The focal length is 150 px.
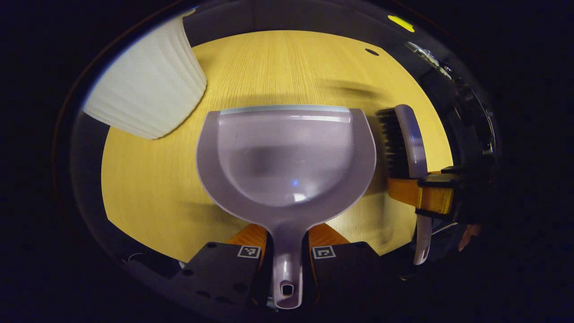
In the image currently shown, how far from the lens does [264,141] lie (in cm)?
16.8

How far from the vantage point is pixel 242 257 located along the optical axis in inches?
2.68

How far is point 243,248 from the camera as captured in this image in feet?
0.253

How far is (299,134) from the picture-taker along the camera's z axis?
0.558ft

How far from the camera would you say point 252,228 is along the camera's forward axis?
11.3 cm

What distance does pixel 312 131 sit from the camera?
0.170m

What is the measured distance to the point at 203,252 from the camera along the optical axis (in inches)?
2.57

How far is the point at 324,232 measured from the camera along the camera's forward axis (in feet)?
0.340

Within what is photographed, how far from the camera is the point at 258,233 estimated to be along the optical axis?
0.104m
